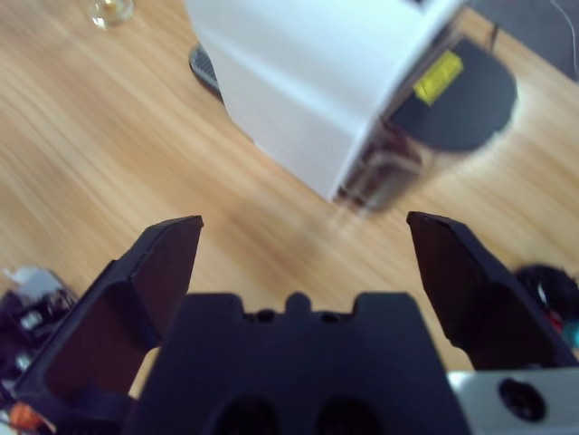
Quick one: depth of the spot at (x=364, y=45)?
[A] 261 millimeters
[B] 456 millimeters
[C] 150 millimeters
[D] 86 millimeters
[C] 150 millimeters
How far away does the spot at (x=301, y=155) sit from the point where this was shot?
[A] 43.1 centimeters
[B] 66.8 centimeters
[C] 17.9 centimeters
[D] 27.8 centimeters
[D] 27.8 centimeters
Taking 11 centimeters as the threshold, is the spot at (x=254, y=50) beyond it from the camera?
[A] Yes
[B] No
[A] Yes
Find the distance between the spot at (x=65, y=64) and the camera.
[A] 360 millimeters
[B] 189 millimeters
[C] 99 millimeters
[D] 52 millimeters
[A] 360 millimeters
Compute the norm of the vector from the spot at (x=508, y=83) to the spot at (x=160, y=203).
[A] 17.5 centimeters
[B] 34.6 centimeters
[B] 34.6 centimeters
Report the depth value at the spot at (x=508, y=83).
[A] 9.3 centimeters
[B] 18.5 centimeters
[B] 18.5 centimeters
